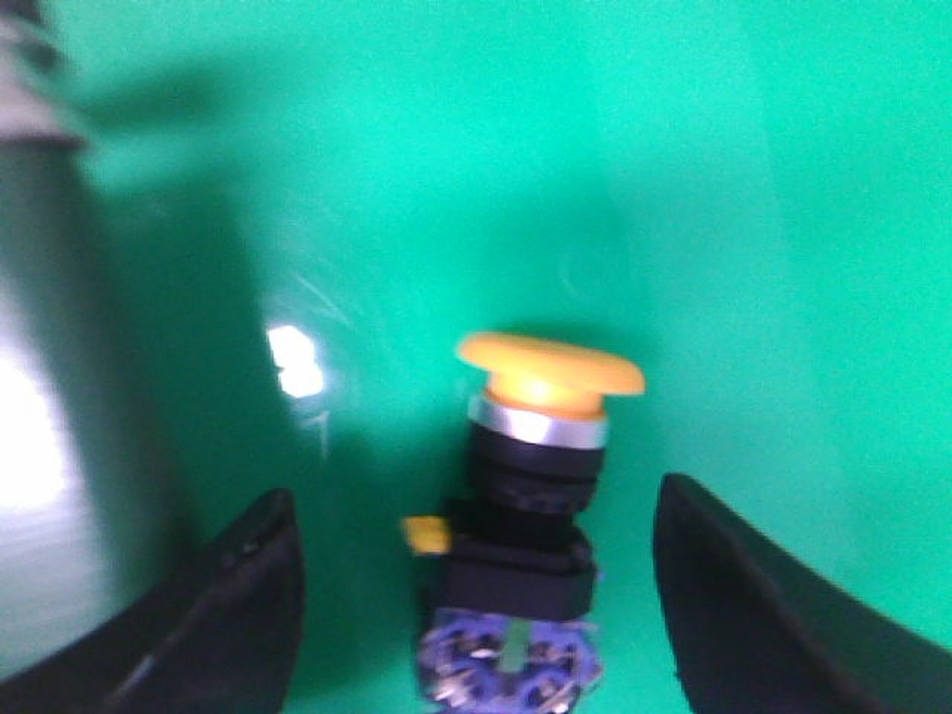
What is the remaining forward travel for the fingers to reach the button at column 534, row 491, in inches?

The button at column 534, row 491: 1.0 in.

